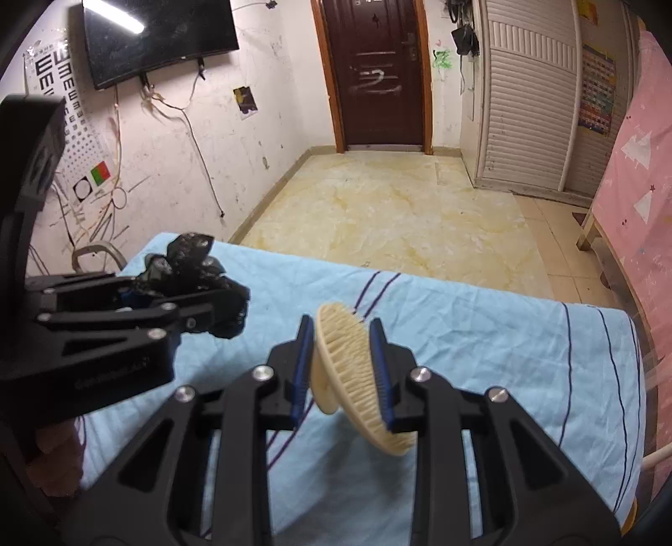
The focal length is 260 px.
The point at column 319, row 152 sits 238.6 centimeters from the camera.
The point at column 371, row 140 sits 224.0 centimeters from the camera.
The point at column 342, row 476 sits 10.5 centimeters from the camera.
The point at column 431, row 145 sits 206.4 centimeters from the camera.
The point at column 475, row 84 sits 121.5 centimeters from the camera.
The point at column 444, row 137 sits 200.2 centimeters from the camera.
